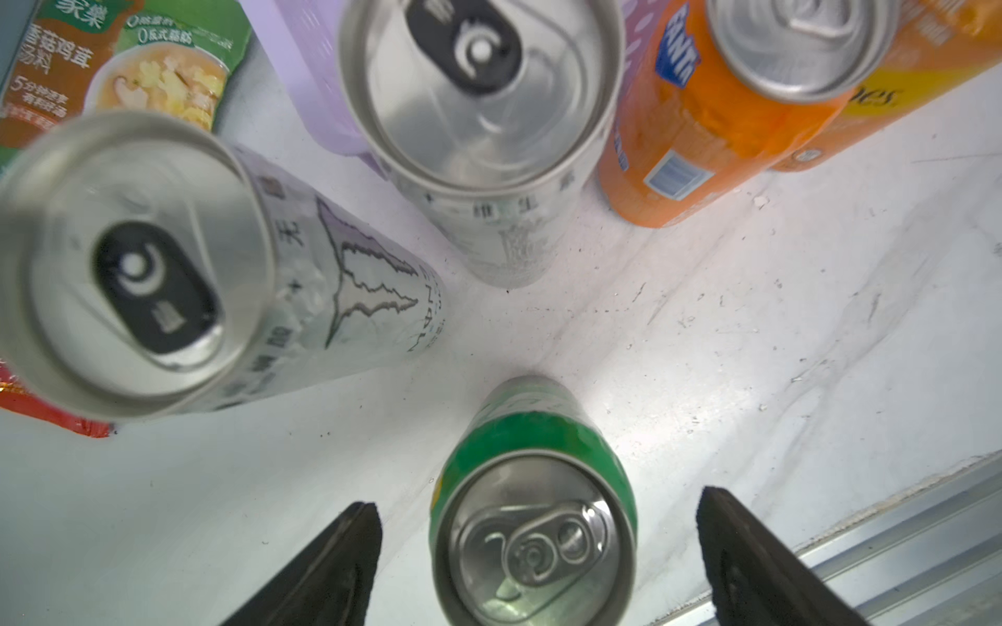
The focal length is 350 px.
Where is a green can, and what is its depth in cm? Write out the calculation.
Pixel: (534, 507)
Endpoints: (432, 501), (634, 501)
Size in the image = 634 - 432 = 202 px
Real size ≈ 5.7 cm
Distance = focal length · real size / size in the image = 350 · 5.7 / 202 = 9.9 cm
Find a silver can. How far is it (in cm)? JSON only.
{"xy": [481, 85], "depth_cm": 6.6}
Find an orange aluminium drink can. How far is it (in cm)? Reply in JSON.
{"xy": [749, 74], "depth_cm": 9.5}
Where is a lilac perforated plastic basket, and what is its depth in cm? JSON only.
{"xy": [294, 24], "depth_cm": 12.8}
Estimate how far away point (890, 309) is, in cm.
20.7
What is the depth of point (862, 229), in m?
0.207
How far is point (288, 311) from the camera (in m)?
0.067
